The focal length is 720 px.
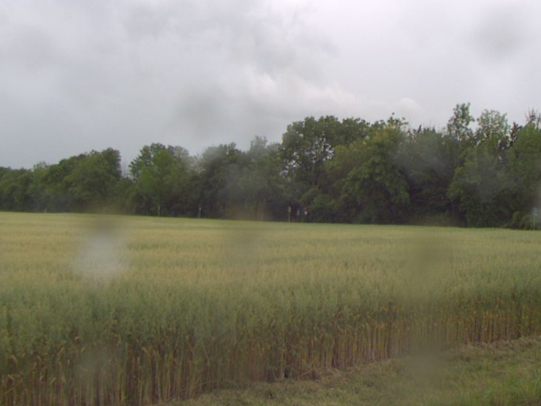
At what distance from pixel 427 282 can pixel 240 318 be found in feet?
12.9

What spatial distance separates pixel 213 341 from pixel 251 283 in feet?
4.78

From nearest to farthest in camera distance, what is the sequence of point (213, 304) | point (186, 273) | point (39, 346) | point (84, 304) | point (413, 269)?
point (39, 346) < point (84, 304) < point (213, 304) < point (186, 273) < point (413, 269)

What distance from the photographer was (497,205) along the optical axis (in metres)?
77.0

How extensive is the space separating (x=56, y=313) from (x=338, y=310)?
3.52 metres

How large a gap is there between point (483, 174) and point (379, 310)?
237 ft

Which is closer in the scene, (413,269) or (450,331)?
(450,331)

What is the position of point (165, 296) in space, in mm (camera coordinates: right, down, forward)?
(-1114, 965, 7674)

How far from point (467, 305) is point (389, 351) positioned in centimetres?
167

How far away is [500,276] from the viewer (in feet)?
37.2

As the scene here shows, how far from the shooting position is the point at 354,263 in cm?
1200

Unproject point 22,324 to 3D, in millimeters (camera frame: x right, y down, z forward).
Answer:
(-2221, 1050, 6431)

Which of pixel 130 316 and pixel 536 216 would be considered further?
pixel 536 216

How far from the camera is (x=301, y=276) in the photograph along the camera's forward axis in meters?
9.87

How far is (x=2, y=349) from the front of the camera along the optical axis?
6.11 meters

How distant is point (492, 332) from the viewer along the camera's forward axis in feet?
35.6

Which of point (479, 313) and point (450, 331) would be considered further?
point (479, 313)

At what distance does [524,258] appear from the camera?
1373cm

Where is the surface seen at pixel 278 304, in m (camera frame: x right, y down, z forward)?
(0.10, 1.15, 8.40)

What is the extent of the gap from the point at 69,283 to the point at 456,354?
500 cm

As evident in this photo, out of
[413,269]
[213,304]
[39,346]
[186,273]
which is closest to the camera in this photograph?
[39,346]

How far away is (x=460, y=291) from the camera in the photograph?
1029 cm

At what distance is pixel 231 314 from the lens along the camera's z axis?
7.58 metres
